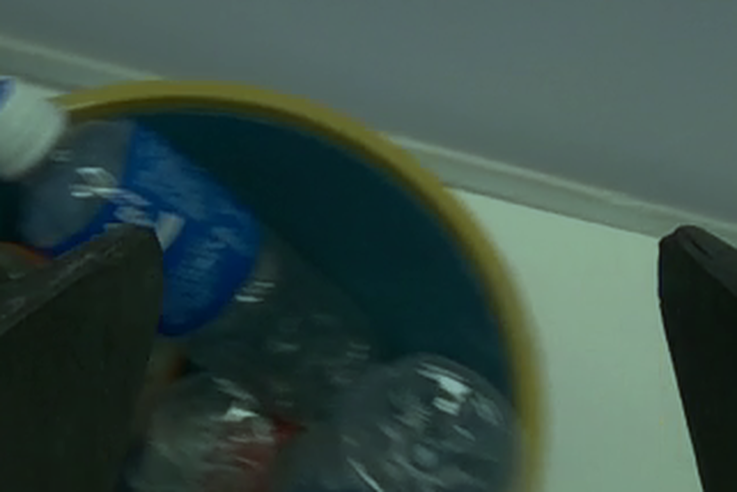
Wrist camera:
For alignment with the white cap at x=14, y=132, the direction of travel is left.
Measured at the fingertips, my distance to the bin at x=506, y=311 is 206 millimeters.
